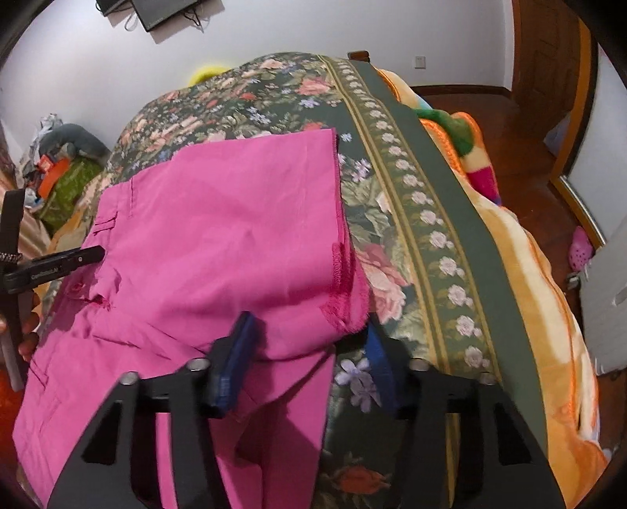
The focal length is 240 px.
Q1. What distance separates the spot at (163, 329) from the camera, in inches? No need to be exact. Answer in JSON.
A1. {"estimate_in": 5}

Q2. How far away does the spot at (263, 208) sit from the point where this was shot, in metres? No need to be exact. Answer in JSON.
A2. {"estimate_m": 0.17}

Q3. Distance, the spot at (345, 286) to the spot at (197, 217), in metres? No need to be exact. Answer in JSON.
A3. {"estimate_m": 0.13}

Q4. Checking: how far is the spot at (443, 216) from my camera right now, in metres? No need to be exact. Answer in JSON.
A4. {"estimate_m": 0.14}

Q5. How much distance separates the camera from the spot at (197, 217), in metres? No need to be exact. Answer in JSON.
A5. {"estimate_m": 0.18}

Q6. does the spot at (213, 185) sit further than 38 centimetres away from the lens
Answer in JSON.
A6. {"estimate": false}

